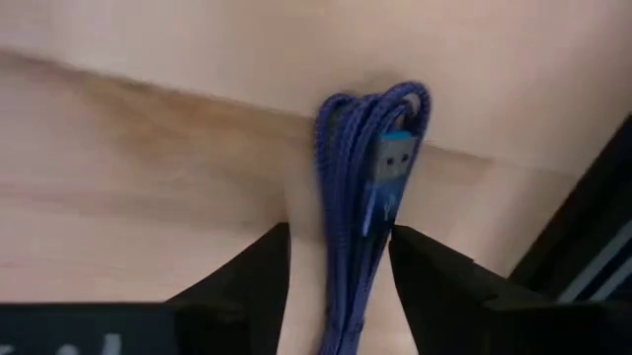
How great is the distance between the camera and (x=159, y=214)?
0.10m

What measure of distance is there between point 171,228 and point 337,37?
0.07 m

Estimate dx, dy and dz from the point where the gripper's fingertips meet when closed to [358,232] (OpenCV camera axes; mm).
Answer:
(4, -2, -9)

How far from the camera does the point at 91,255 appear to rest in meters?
0.10

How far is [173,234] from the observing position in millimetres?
101

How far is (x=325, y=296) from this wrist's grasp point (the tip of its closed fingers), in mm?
31

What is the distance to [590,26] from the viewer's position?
0.08 m

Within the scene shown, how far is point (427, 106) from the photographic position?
0.09 meters

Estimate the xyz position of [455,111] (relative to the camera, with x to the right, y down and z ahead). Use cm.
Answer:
(4.1, -1.9, 9.1)

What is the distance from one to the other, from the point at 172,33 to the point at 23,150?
51mm

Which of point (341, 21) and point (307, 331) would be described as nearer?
point (341, 21)

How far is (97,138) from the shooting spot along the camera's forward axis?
3.26 inches

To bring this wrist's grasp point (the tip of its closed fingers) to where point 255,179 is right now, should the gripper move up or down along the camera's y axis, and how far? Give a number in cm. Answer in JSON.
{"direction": "up", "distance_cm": 1.8}

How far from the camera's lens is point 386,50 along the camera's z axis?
0.08 meters

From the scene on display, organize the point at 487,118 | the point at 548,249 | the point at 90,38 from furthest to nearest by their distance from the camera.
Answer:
the point at 548,249, the point at 487,118, the point at 90,38

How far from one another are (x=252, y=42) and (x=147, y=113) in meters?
0.03

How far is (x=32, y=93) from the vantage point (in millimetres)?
76

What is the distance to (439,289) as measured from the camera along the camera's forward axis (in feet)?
0.24

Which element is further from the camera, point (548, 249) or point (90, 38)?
point (548, 249)

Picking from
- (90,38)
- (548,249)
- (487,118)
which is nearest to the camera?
(90,38)

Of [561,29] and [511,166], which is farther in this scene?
[511,166]

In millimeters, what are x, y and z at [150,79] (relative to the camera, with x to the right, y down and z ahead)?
(-39, -24, 77)

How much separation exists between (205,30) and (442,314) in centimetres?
8.4

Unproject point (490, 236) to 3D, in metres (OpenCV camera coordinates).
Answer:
(0.066, 0.021, 0.118)

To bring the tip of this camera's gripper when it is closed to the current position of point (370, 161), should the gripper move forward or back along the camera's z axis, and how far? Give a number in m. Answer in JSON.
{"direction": "back", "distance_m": 0.021}

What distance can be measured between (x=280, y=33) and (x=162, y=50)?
1.10 inches

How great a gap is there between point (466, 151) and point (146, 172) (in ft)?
0.31
